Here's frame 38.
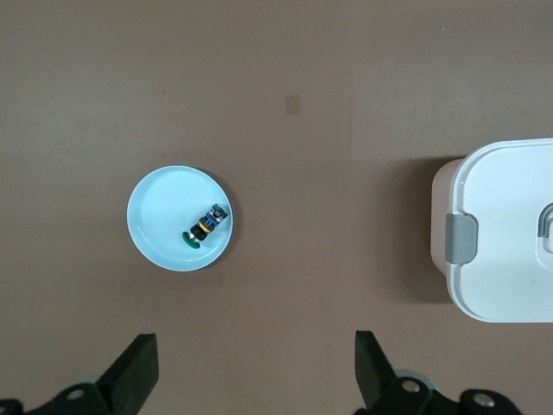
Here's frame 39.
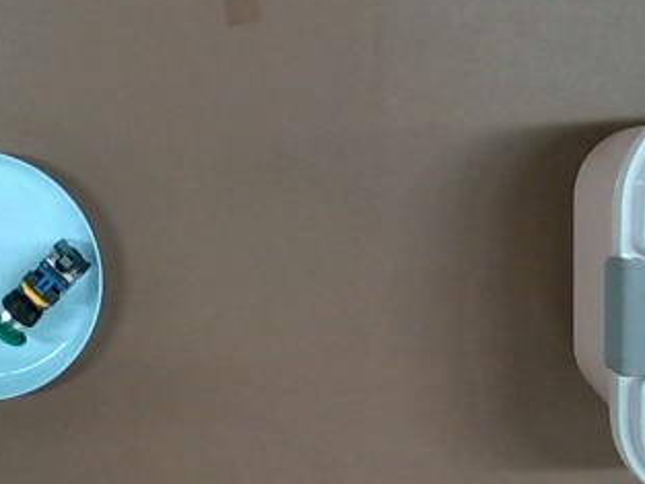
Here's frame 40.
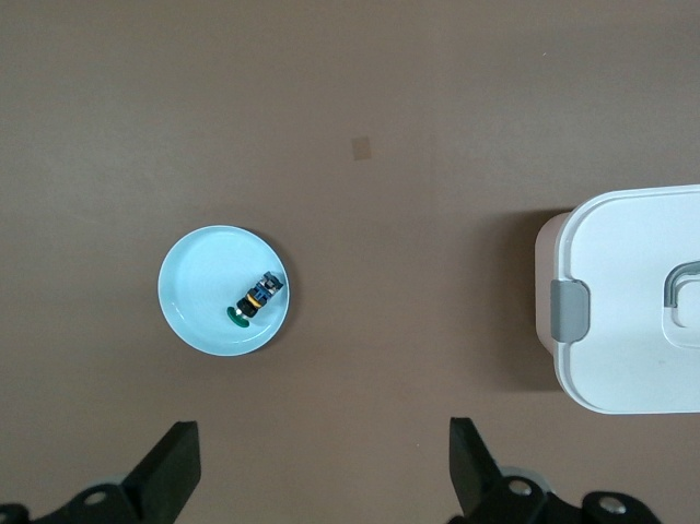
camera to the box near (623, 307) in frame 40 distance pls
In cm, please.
42.7 centimeters
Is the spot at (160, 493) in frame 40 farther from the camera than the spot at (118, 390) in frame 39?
no
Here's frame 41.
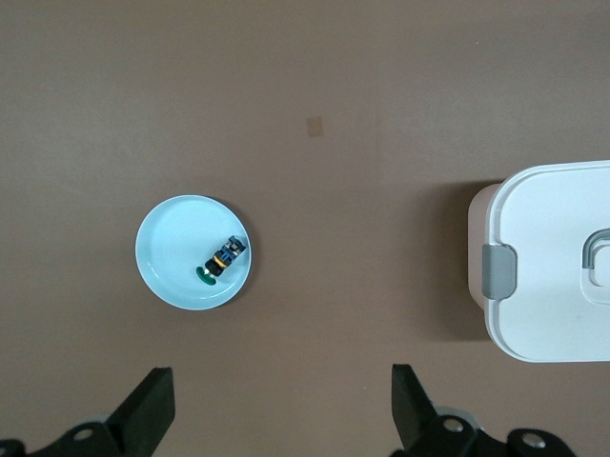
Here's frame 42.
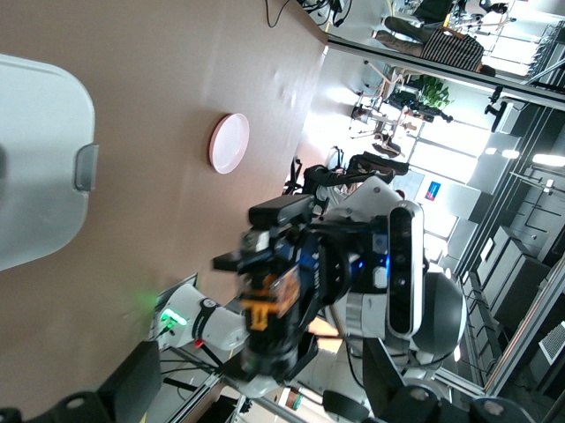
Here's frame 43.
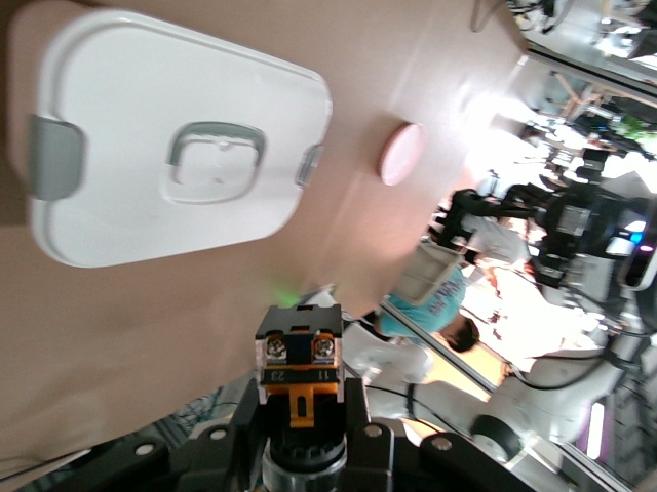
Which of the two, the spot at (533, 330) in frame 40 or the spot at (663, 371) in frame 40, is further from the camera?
the spot at (533, 330) in frame 40
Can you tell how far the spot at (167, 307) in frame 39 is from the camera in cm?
58.2 centimeters
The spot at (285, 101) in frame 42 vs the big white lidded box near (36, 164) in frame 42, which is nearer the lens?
the big white lidded box near (36, 164) in frame 42
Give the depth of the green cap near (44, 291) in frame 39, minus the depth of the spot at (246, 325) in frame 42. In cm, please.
31.3 centimeters
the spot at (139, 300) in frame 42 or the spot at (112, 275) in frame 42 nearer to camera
the spot at (112, 275) in frame 42
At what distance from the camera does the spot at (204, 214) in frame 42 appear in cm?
106.6 centimeters
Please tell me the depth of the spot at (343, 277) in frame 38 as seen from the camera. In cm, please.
59.5 centimeters
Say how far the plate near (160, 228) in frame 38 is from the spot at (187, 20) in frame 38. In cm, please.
35.2 centimeters
